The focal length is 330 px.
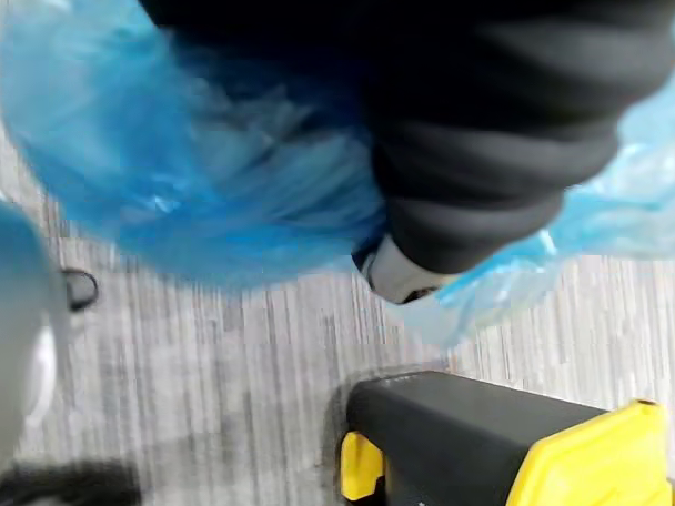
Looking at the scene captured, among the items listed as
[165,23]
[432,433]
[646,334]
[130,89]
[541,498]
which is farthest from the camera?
[646,334]

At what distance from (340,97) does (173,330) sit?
56.2 centimetres

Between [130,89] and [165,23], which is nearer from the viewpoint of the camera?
[165,23]

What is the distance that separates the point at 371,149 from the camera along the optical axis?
0.249 feet

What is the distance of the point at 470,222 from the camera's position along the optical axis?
0.062m

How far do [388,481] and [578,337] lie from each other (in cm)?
95.6

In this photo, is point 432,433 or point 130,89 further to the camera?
point 432,433

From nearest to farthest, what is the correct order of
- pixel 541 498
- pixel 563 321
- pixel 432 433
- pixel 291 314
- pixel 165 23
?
1. pixel 165 23
2. pixel 541 498
3. pixel 432 433
4. pixel 291 314
5. pixel 563 321

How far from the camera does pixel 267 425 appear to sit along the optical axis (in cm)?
59.7

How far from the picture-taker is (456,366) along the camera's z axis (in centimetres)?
83.5

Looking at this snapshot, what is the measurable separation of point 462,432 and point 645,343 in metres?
1.567

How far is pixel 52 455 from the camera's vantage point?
1.508 ft

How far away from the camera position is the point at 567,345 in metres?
1.109

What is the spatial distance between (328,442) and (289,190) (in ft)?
2.228

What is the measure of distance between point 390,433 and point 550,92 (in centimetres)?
59.4

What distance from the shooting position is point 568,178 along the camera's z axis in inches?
2.02

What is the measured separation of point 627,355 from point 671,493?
1201mm

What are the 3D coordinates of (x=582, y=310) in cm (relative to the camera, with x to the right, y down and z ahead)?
(87.2, 20.4, 117.6)

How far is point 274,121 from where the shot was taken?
0.267ft

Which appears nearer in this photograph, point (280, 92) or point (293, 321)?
point (280, 92)

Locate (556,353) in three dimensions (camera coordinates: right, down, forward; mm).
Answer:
(712, 326, 1068)

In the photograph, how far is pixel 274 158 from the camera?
86 millimetres

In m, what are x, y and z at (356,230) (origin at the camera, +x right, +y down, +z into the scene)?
(0.005, -0.006, 0.093)
